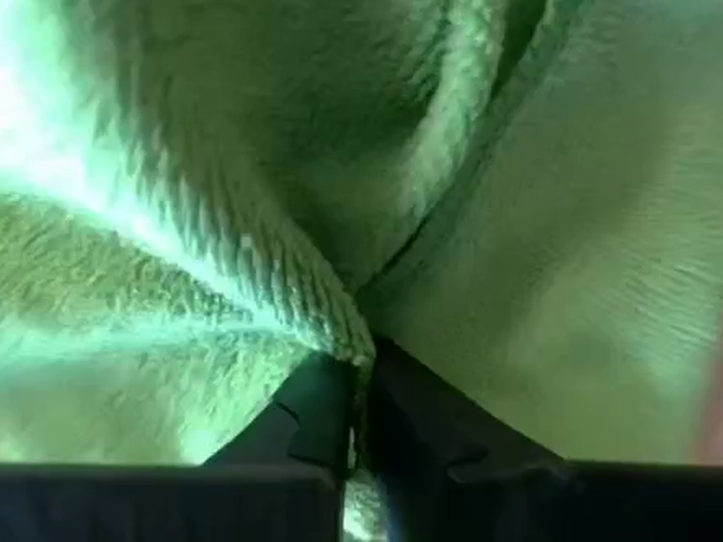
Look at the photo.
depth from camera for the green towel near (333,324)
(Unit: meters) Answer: 0.097 meters
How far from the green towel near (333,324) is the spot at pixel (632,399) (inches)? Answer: 2.5 inches
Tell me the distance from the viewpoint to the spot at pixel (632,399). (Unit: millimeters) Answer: 110 millimeters
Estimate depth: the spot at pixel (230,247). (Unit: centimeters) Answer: 9.5 centimeters
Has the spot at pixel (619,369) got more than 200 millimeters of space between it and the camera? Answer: nope
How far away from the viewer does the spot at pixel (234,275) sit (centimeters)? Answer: 9.6 centimeters
